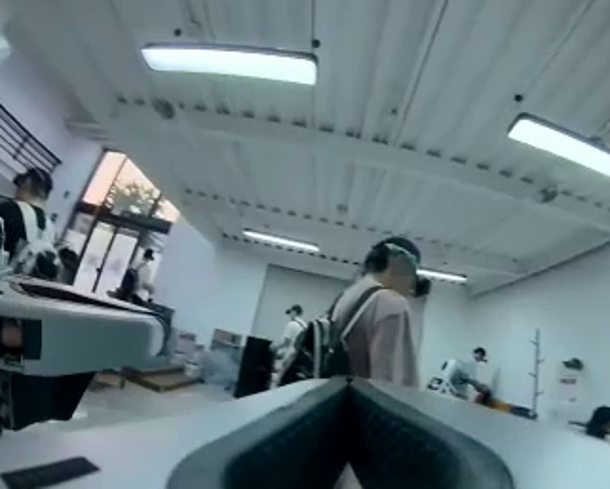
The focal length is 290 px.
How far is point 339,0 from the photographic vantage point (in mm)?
1311

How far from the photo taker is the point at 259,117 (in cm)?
242.1

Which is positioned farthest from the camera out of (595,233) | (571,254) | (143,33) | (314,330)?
(571,254)

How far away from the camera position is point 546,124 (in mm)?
1230

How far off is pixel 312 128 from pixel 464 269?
10.846 ft

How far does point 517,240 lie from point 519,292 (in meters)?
1.155

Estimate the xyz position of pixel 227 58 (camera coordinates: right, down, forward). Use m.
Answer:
(-0.484, -1.070, 1.505)

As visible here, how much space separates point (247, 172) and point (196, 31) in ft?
5.780

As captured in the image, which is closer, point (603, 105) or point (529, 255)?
point (603, 105)

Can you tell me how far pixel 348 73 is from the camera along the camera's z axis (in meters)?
1.762

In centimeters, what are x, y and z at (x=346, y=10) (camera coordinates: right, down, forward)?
(18.9, -133.1, 135.2)

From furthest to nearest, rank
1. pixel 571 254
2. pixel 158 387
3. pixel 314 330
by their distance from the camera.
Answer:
pixel 158 387 > pixel 571 254 > pixel 314 330

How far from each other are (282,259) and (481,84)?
4.207m

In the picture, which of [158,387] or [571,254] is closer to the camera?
[571,254]

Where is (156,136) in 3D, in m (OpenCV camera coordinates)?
(-1.709, -1.204, 3.062)

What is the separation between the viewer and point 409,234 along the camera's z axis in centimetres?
382.6

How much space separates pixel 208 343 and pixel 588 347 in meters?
5.704

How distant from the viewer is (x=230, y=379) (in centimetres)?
478.5

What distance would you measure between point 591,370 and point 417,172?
9.913 feet

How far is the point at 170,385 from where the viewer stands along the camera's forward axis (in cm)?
364.7

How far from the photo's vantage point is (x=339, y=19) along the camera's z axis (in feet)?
4.661

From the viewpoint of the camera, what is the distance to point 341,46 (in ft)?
5.209

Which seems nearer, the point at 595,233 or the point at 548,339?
the point at 595,233
